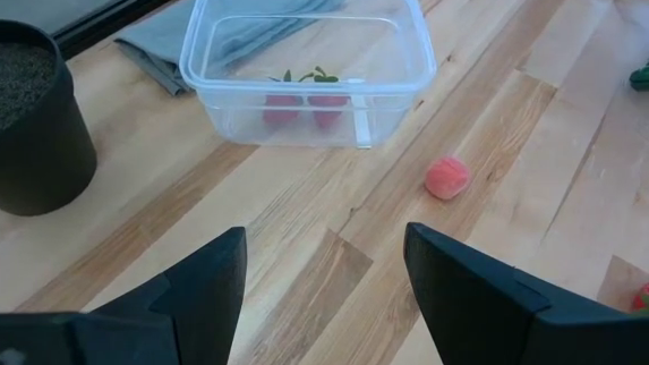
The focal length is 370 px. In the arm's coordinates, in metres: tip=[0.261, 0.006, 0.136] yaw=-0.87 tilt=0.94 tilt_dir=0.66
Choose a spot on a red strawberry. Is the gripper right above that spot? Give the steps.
Red strawberry: pixel (275, 117)
Going straight down, the gripper lands at: (292, 338)
Offset right in the picture: about -0.015 m
Offset up in the picture: about 0.142 m
Picture right, in the arm's axes = (cos(yaw), sin(yaw)) = (cos(-0.87), sin(-0.87)) = (0.645, -0.764)
Picture up, in the arm's axes = (-sin(yaw), cos(yaw)) = (0.764, 0.645)
Move = offset right * picture right + offset up * picture up = -0.015 * (0.645, -0.764) + 0.142 * (0.764, 0.645) = (0.099, 0.103) m
New position = tip + move = (0.261, 0.006) + (0.099, 0.103) = (0.360, 0.109) m
Distance to move = sqrt(0.099^2 + 0.103^2) = 0.143 m
Lined up (within 0.02 m)? 0.143 >= 0.02, so no
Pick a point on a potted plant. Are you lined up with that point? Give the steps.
Potted plant: pixel (8, 144)
Going straight down, the gripper lands at: (292, 338)
Offset right in the picture: about -0.169 m
Offset up in the picture: about 0.088 m
Picture right, in the arm's axes = (cos(yaw), sin(yaw)) = (cos(-0.87), sin(-0.87)) = (0.645, -0.764)
Picture up, in the arm's axes = (-sin(yaw), cos(yaw)) = (0.764, 0.645)
Move = offset right * picture right + offset up * picture up = -0.169 * (0.645, -0.764) + 0.088 * (0.764, 0.645) = (-0.042, 0.186) m
New position = tip + move = (0.261, 0.006) + (-0.042, 0.186) = (0.219, 0.192) m
Distance to move = sqrt((-0.042)^2 + 0.186^2) = 0.191 m
Lined up (within 0.02 m)? 0.191 >= 0.02, so no
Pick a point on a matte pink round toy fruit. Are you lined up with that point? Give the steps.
Matte pink round toy fruit: pixel (449, 173)
Going straight down, the gripper lands at: (292, 338)
Offset right in the picture: about 0.117 m
Offset up in the picture: about 0.112 m
Picture right, in the arm's axes = (cos(yaw), sin(yaw)) = (cos(-0.87), sin(-0.87)) = (0.645, -0.764)
Picture up, in the arm's axes = (-sin(yaw), cos(yaw)) = (0.764, 0.645)
Move = offset right * picture right + offset up * picture up = 0.117 * (0.645, -0.764) + 0.112 * (0.764, 0.645) = (0.161, -0.017) m
New position = tip + move = (0.261, 0.006) + (0.161, -0.017) = (0.422, -0.011) m
Distance to move = sqrt(0.161^2 + (-0.017)^2) = 0.162 m
Lined up (within 0.02 m)? 0.162 >= 0.02, so no
